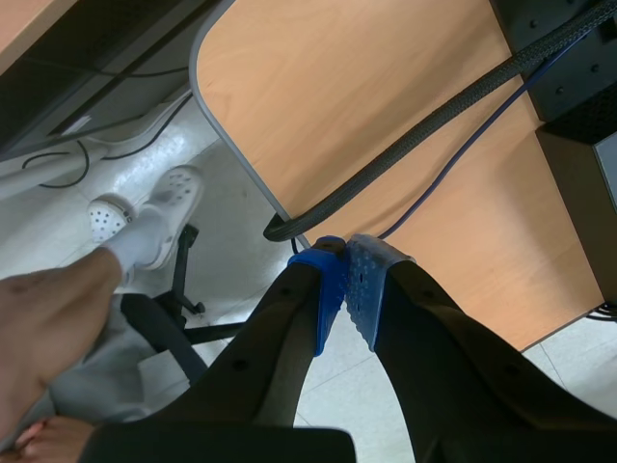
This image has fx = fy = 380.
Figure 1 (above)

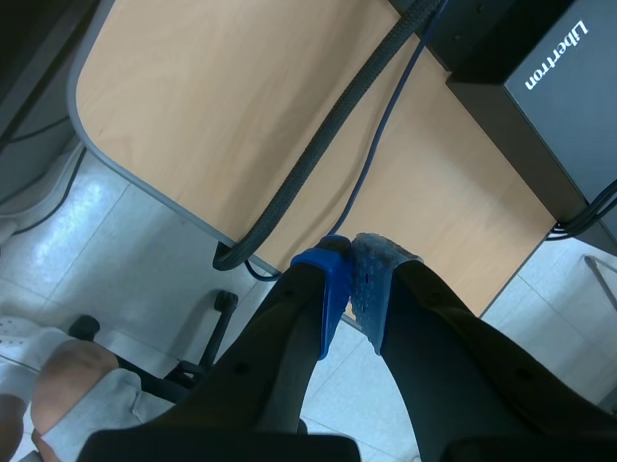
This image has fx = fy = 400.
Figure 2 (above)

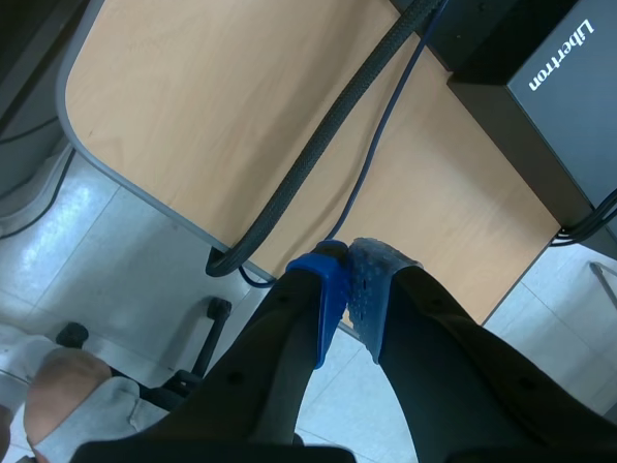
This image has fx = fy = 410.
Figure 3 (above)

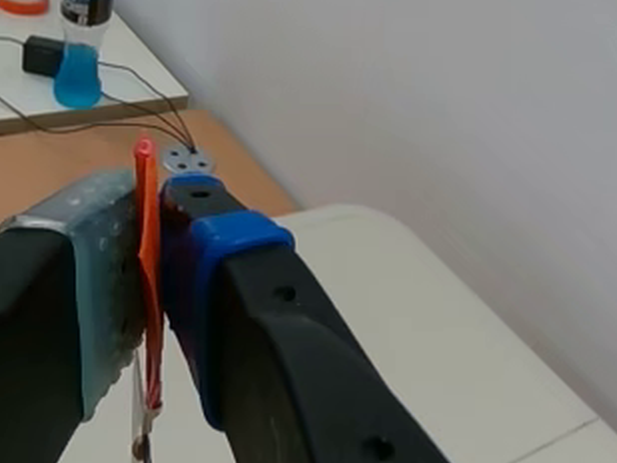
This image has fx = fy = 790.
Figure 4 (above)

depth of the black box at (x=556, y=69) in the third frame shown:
11.5 inches
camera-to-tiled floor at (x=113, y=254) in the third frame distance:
43.8 inches
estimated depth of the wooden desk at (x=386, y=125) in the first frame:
13.4 inches
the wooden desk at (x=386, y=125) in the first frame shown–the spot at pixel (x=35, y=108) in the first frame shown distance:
17.9 inches
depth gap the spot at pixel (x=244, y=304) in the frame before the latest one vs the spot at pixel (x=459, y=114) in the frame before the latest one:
34.7 inches
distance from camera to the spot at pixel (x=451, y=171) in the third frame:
15.2 inches
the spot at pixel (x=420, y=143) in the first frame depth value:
13.6 inches
